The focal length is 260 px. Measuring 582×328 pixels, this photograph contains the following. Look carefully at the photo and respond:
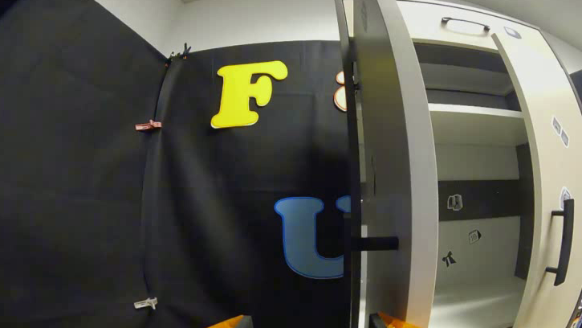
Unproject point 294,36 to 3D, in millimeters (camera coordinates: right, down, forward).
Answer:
(3, -665, 1045)

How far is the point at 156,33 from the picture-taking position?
4.045 ft

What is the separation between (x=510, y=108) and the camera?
21.59 inches

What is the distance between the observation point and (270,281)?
80.8 centimetres

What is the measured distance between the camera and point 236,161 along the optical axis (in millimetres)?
890

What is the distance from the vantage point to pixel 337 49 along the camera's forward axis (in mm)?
978

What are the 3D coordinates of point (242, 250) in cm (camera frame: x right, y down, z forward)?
(-17.1, 33.3, 83.0)

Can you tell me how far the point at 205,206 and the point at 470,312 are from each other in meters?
0.858

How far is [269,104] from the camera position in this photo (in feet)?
3.062

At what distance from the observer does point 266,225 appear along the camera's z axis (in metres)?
0.846

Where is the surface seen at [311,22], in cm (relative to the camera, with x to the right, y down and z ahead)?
(7.9, -78.2, 106.4)

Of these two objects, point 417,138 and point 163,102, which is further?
point 163,102

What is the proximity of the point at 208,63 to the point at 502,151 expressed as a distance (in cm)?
112.8

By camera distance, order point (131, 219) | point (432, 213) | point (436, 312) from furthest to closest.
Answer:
point (131, 219)
point (436, 312)
point (432, 213)

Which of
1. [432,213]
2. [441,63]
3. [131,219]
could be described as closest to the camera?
[432,213]

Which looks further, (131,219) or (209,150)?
(209,150)

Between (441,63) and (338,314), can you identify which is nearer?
(441,63)

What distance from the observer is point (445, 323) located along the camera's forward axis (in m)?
0.334

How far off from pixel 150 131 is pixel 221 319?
2.781 feet

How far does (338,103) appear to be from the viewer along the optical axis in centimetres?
90.9

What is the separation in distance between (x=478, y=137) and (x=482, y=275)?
428 millimetres

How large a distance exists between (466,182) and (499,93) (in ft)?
1.108

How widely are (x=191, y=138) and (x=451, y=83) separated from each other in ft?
2.829
